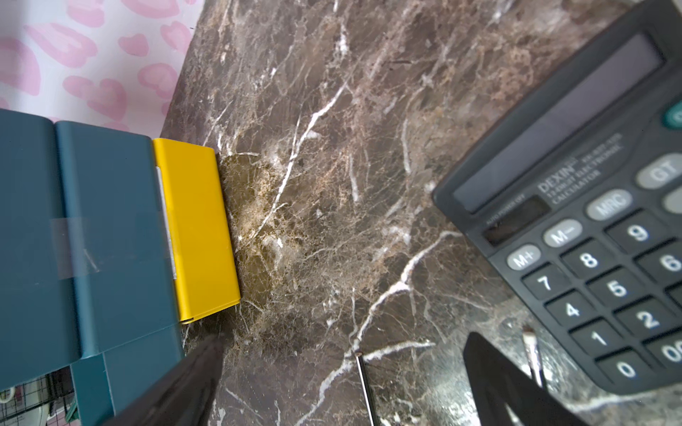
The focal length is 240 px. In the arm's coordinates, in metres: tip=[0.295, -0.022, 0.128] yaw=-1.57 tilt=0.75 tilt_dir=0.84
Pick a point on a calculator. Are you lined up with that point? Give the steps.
Calculator: pixel (562, 192)
Spot straight below the gripper: (423, 282)
Gap right in the image ≈ 0.079 m
Gap up in the image ≈ 0.062 m
Image right, in the arm's axes = (cos(yaw), sin(yaw)) = (cos(-1.57), sin(-1.57)) = (0.001, -1.000)
Image up, in the arm's axes = (-sin(yaw), cos(yaw)) = (1.000, 0.001)
Move = gap right × image right + gap up × image up = 0.079 × (0.001, -1.000) + 0.062 × (1.000, 0.001) = (0.062, -0.079) m
Target = tip + move = (0.295, -0.022) + (0.062, -0.079) = (0.357, -0.101) m
Length of the move = √(0.062² + (-0.079)²) = 0.100 m
Lined up (within 0.02 m)? 0.100 ≥ 0.02, so no
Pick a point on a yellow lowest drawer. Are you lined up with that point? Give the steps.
Yellow lowest drawer: pixel (207, 287)
Spot straight below the gripper: (423, 282)
Gap right in the image ≈ -0.227 m
Gap up in the image ≈ -0.029 m
Image right, in the arm's axes = (cos(yaw), sin(yaw)) = (cos(-1.57), sin(-1.57)) = (0.001, -1.000)
Image up, in the arm's axes = (-sin(yaw), cos(yaw)) = (1.000, 0.001)
Move = gap right × image right + gap up × image up = -0.227 × (0.001, -1.000) + (-0.029) × (1.000, 0.001) = (-0.029, 0.227) m
Target = tip + move = (0.295, -0.022) + (-0.029, 0.227) = (0.266, 0.205) m
Length of the move = √((-0.029)² + 0.227²) = 0.229 m
Lined up (within 0.02 m)? 0.229 ≥ 0.02, so no
